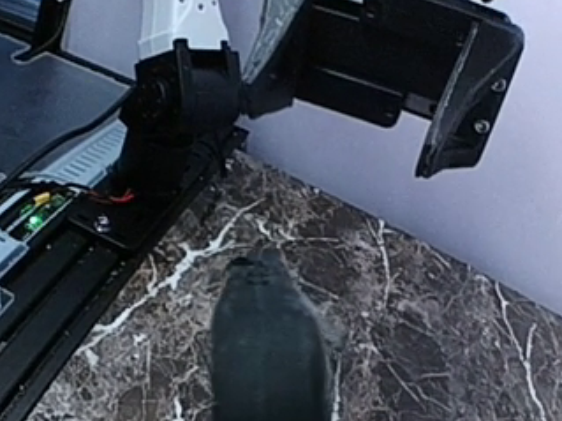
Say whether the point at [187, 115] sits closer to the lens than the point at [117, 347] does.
no

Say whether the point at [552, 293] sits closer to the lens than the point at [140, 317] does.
no

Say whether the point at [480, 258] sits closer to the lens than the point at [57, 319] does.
no

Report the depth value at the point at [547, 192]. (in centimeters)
69.3 centimeters

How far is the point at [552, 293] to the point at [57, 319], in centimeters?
62.8 centimeters

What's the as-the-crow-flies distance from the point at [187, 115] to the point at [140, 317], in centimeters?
16.3 centimeters

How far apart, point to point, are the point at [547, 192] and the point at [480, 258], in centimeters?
12.3 centimeters

